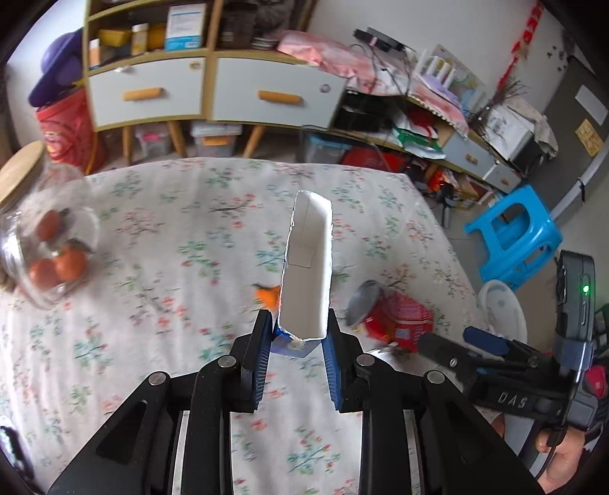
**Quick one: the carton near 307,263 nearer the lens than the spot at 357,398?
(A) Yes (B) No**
B

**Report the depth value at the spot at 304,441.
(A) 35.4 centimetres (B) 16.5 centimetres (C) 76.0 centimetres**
B

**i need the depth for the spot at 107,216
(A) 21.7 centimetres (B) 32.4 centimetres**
A

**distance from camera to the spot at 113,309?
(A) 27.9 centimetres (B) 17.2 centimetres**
B

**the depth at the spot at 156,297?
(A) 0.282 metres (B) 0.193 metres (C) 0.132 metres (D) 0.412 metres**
B

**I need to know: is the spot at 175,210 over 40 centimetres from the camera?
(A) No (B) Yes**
A

